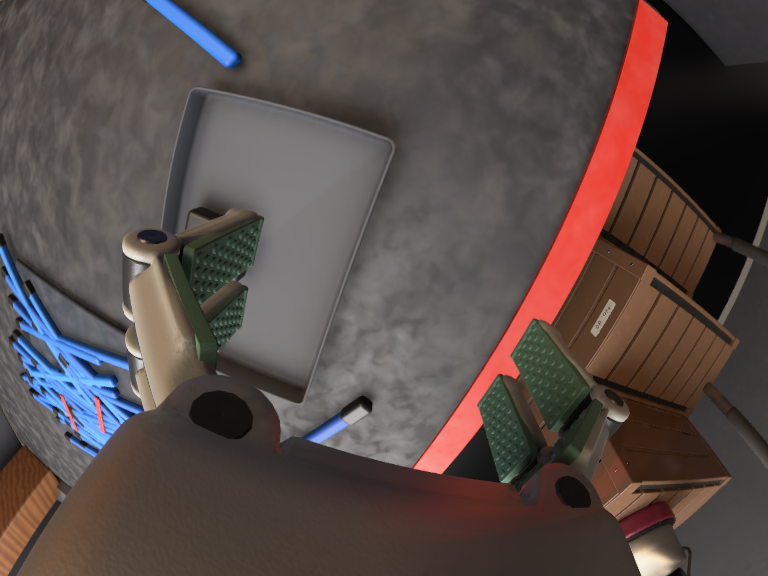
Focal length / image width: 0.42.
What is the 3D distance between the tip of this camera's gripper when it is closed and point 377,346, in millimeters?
257

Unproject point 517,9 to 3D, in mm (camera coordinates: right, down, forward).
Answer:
(137, -286, 228)

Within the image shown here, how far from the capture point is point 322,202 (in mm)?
316

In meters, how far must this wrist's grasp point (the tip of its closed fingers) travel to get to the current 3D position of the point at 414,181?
0.216

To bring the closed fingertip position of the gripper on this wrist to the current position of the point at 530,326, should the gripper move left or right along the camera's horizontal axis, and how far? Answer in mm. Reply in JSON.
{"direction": "right", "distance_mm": 60}

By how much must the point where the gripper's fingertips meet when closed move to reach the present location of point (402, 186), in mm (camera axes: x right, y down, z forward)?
(18, -114, 181)

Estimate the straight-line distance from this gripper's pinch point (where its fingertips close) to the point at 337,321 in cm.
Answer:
24.8

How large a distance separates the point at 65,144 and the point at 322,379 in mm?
534

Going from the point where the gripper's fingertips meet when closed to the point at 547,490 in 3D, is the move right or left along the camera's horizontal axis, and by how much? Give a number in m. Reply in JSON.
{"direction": "right", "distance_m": 0.026}

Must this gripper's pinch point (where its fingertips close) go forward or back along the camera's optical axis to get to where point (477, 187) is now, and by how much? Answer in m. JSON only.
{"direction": "forward", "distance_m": 0.177}

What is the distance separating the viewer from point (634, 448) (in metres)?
0.377

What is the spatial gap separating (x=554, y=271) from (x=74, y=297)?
0.729 m

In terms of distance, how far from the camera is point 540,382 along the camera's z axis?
4.12 inches

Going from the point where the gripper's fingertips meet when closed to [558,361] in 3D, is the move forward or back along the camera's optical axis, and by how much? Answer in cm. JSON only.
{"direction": "back", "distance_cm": 3.0}

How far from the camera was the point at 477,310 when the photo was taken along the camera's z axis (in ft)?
1.168

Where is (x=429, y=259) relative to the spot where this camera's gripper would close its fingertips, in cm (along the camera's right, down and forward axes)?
(4.8, -4.4, 20.8)

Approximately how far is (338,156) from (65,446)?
1.266 meters

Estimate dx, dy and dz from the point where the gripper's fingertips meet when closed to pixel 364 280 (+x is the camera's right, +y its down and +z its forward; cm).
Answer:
(-2.1, -2.2, 22.0)

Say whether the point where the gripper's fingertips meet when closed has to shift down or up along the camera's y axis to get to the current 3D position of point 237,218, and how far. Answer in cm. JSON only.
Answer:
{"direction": "up", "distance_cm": 3.7}

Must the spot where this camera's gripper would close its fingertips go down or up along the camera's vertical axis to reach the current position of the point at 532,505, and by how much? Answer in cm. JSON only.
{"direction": "down", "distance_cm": 1.8}
